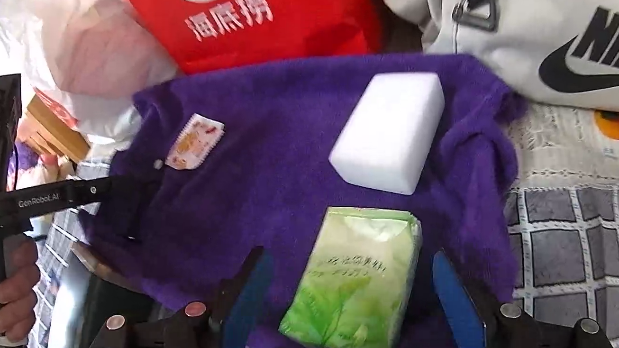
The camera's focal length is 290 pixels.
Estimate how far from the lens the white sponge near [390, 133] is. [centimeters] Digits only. 16.7
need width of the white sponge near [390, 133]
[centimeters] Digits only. 5.6
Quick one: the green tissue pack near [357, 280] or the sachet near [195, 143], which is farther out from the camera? sachet
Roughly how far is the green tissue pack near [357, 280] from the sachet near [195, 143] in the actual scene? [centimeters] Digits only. 21.4
